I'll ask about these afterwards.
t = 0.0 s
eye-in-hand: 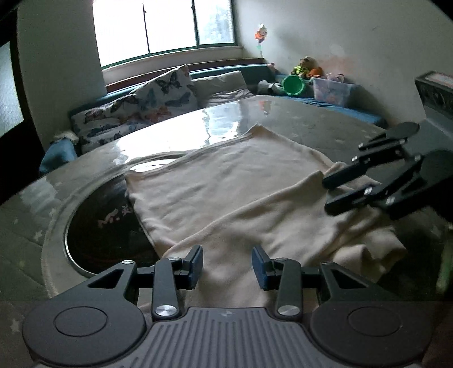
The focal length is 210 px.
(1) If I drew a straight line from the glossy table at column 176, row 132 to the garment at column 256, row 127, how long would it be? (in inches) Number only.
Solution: 7.7
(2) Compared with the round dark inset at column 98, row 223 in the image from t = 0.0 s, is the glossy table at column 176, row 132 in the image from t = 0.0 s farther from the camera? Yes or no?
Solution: yes
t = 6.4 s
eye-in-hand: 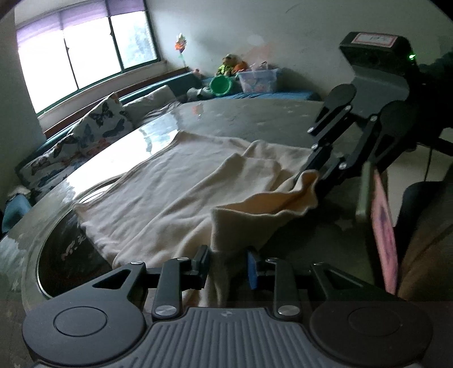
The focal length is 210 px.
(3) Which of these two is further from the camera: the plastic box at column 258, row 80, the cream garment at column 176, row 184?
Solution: plastic box
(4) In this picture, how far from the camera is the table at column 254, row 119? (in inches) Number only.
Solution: 18.0
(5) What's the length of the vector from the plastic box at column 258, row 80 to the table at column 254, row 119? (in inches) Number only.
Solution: 66.1
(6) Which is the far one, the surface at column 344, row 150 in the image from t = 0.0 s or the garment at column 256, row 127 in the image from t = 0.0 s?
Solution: garment at column 256, row 127 in the image from t = 0.0 s
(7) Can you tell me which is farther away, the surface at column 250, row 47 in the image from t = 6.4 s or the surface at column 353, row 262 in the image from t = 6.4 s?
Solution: surface at column 250, row 47 in the image from t = 6.4 s
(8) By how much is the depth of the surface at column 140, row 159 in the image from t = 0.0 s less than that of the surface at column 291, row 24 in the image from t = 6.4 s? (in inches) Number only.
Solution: 40.7
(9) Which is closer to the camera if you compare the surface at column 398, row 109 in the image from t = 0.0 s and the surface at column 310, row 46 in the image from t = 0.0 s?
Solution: surface at column 398, row 109 in the image from t = 0.0 s
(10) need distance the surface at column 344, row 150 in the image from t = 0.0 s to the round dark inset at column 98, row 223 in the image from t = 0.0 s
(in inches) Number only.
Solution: 16.5
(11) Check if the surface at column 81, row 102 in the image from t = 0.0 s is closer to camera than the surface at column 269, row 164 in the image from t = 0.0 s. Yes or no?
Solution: no
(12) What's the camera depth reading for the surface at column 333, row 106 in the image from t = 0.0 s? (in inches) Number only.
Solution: 63.8
